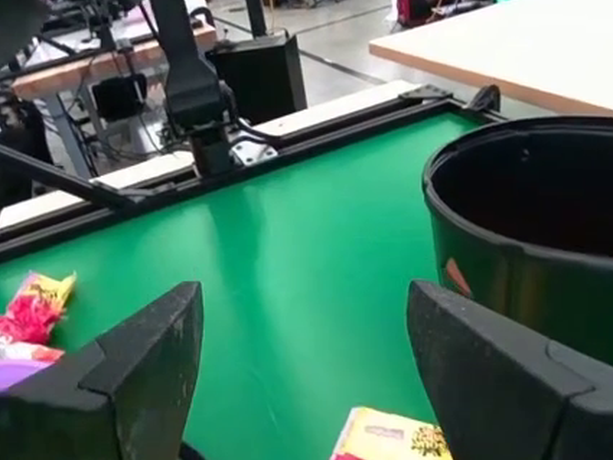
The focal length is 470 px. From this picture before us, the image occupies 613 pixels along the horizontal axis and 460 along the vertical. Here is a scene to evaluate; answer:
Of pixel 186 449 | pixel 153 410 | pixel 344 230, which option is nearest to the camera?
pixel 153 410

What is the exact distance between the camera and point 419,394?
34.2cm

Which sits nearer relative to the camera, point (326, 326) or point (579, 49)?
point (326, 326)

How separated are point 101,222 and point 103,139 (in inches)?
98.04

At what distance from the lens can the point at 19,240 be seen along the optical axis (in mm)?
597

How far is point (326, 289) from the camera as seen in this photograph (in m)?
0.448

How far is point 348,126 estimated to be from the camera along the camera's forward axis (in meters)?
0.742

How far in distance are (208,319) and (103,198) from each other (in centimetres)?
27.5

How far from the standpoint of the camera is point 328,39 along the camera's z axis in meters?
4.467

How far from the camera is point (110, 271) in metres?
0.525

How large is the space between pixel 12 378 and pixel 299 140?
0.552m

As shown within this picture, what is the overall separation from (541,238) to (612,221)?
0.163ft

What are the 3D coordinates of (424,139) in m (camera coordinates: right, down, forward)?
(0.164, -0.128, 0.677)

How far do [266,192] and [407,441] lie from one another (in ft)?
1.269

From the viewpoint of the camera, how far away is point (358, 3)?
522.0 centimetres

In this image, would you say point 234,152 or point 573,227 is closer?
point 573,227

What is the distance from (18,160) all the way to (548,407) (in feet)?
2.023

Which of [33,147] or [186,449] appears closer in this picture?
[186,449]

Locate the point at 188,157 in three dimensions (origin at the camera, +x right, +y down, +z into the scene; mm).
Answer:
(-191, -116, 738)

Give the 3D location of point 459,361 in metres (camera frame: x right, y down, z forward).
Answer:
(0.027, 0.023, 0.086)

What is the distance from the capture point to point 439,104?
72.6 cm

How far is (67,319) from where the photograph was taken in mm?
465

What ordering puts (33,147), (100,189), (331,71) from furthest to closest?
(331,71), (33,147), (100,189)
